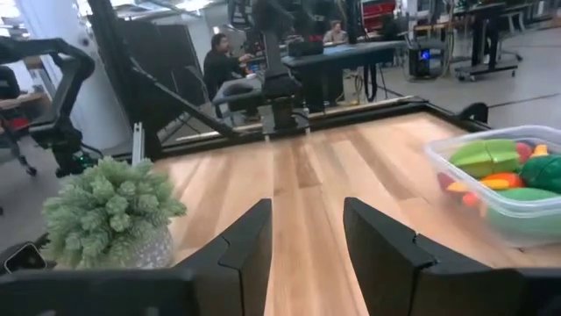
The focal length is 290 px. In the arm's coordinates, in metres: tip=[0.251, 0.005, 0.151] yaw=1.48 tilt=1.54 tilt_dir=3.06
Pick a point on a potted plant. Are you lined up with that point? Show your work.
Potted plant: pixel (114, 206)
Spot straight below the gripper: below the image
Error right in the image ≈ -0.192 m
Error up in the image ≈ 0.152 m
Image right, in the arm's axes = (cos(yaw), sin(yaw)) = (cos(1.48), sin(1.48)) = (0.091, 0.996)
Image up, in the arm's axes = (-sin(yaw), cos(yaw)) = (-0.996, 0.091)
Move = error right * image right + error up * image up = -0.192 * (0.091, 0.996) + 0.152 * (-0.996, 0.091) = (-0.169, -0.177) m
Target = tip + move = (0.251, 0.005) + (-0.169, -0.177) = (0.082, -0.172) m
Distance to move = sqrt((-0.169)^2 + (-0.177)^2) = 0.245 m
Lined up (within 0.02 m)? 0.245 >= 0.02, so no
